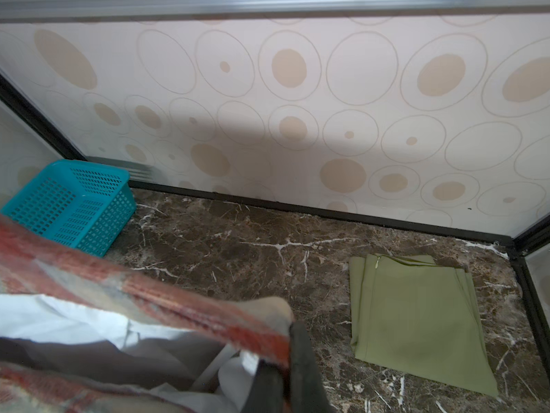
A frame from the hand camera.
Operator: Determine whether the point at [224, 154] is located at a distance greater than 29 cm from the camera. (yes/no)
Robot: yes
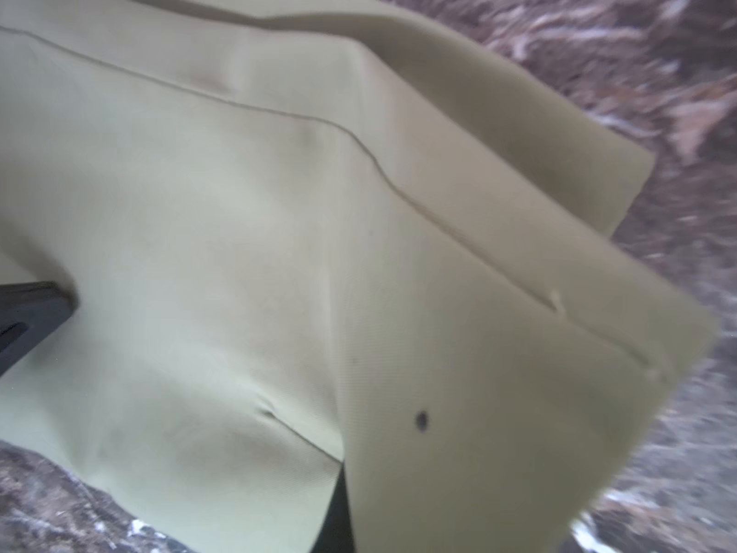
Operator: Determine whether the point at [14, 269] is located at a distance greater than 8 cm from the camera. (yes/no)
Robot: yes
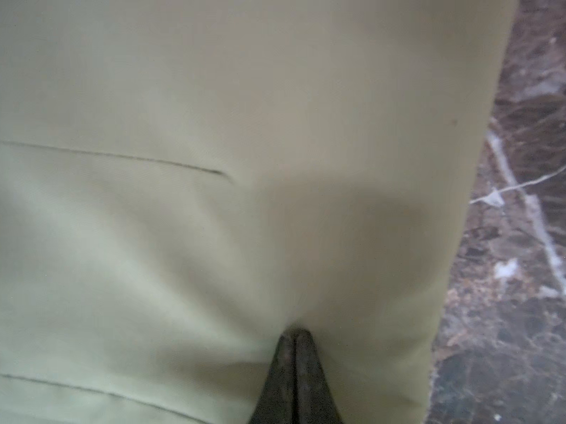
Operator: Determine whether the point at [79, 35] is located at a distance greater than 20 cm from the camera. (yes/no)
Robot: no
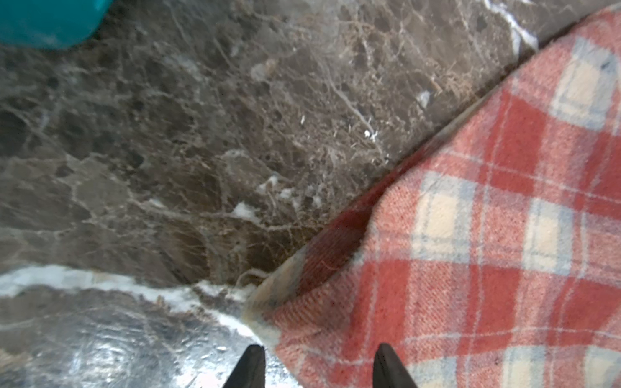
Operator: Determine whether the point at [537, 181] is located at a distance greater than 10 cm from the camera. (yes/no)
Robot: yes
